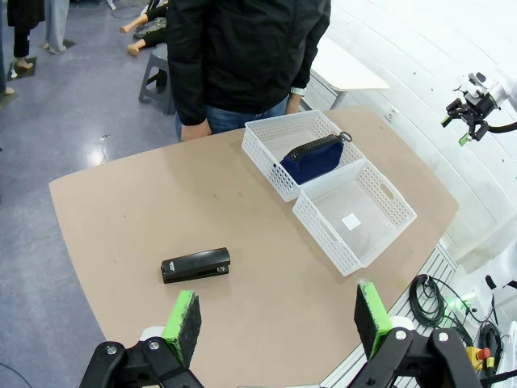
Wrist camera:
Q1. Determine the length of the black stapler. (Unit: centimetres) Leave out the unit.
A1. 11.7

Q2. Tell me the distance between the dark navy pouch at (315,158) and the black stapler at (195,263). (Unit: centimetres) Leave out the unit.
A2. 40.1

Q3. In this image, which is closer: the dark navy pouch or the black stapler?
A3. black stapler

